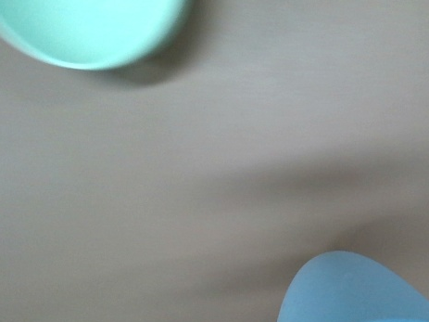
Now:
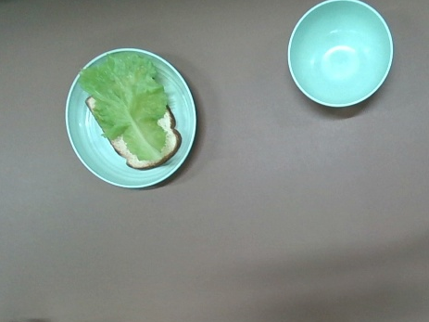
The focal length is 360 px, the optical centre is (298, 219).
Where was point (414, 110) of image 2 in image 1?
[269, 69]
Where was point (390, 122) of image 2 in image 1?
[228, 93]
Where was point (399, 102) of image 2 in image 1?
[241, 53]
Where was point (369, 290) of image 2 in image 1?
out of view
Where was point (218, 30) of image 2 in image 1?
out of view
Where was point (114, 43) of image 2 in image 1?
out of view
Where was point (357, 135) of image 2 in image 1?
[170, 119]
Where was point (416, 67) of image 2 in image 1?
out of view
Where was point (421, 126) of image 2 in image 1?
[283, 99]
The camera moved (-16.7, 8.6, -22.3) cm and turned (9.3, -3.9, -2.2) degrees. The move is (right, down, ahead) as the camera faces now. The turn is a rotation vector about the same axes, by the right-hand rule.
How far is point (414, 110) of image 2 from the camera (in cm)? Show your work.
In image 1: (269, 69)
Lens distortion: small
With the camera's turn undone = (269, 69) rotated by (-9.3, 3.9, 2.2) degrees = (299, 134)
Parallax in x = 299 - 414 = -115 px
Pixels from centre = 299 - 298 = 1 px
Depth = (focal length * move right - pixels from centre * move ahead) / parallax = (360 * (-16.7) - 1 * (-22.3)) / (-115) = (-6012 - (-22.3)) / (-115) = -5989.7 / (-115) = 52.1 cm
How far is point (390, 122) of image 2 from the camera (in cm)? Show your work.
In image 1: (228, 93)
Lens distortion: small
With the camera's turn undone = (228, 93) rotated by (-9.3, 3.9, 2.2) degrees = (259, 155)
Parallax in x = 259 - 390 = -131 px
Pixels from centre = 259 - 298 = -39 px
Depth = (focal length * move right - pixels from centre * move ahead) / parallax = (360 * (-16.7) - (-39) * (-22.3)) / (-131) = (-6012 - 869.7) / (-131) = -6881.7 / (-131) = 52.5 cm
